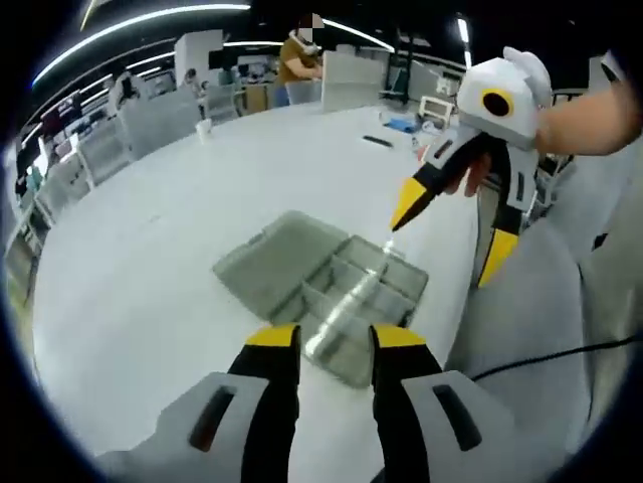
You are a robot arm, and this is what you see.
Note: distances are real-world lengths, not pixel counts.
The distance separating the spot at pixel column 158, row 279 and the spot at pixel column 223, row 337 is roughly 16.0 cm.
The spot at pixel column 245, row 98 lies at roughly 307.8 cm from the camera.
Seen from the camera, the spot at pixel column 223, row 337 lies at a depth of 21.1 cm.
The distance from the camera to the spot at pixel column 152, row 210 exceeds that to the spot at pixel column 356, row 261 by 6.5 cm.
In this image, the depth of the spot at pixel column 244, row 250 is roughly 29.1 cm.
